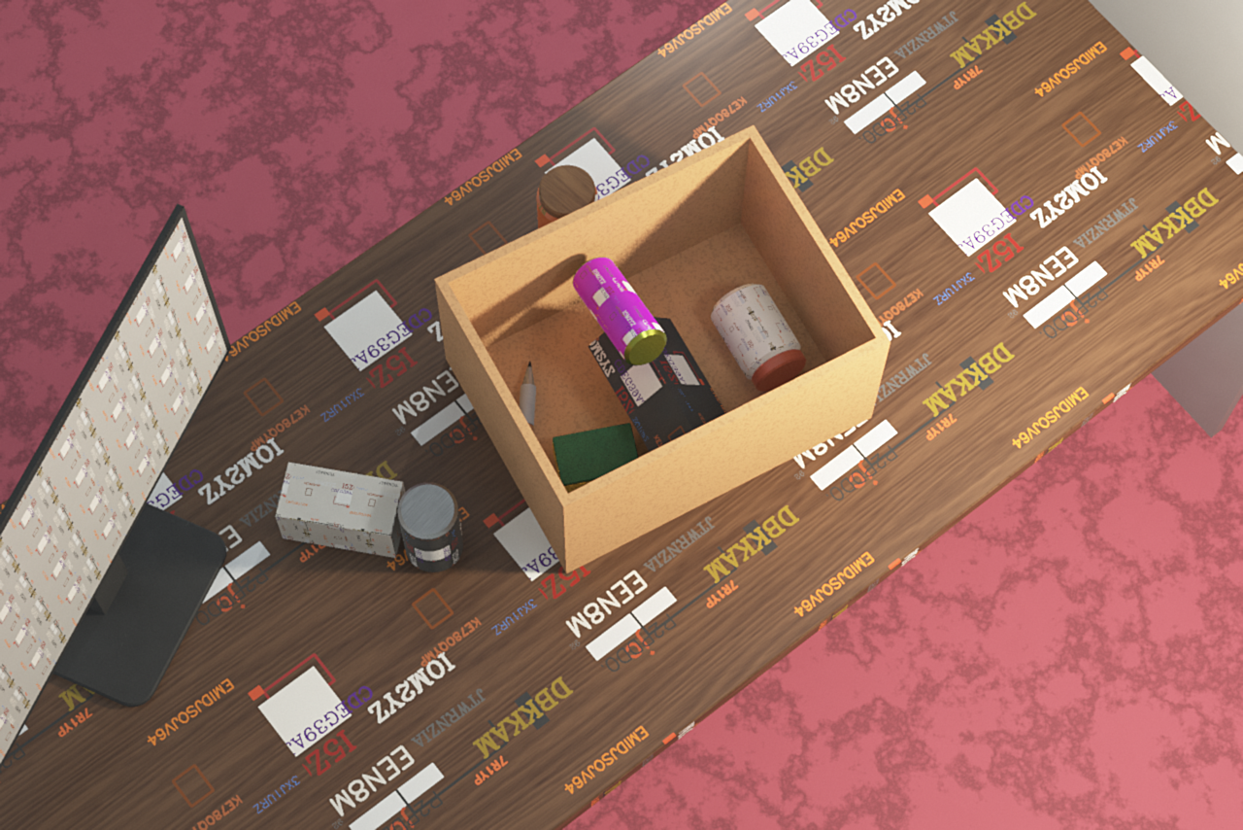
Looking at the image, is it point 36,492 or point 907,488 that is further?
point 907,488

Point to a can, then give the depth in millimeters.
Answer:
[430, 527], 2844 millimeters

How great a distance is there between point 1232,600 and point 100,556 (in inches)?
64.18

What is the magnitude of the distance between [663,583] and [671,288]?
366 mm

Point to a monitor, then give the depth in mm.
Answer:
[90, 490], 2681 mm

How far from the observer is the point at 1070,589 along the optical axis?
3.62m

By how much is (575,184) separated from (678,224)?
0.13 m

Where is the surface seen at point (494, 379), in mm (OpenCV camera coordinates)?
(-136, -38, 2804)

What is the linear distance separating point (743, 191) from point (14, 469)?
1.23 metres

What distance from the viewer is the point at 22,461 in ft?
12.08

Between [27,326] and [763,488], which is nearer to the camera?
[763,488]

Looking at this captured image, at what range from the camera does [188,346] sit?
110.09 inches

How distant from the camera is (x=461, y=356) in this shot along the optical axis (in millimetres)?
2925

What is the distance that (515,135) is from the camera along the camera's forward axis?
3.88 meters

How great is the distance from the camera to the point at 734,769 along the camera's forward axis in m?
3.52

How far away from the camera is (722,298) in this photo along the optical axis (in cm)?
301.2

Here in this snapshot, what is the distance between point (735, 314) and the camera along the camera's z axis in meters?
3.00

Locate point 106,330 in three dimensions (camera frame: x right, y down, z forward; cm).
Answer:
(-50.5, -8.2, 256.0)

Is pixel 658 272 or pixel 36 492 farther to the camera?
pixel 658 272
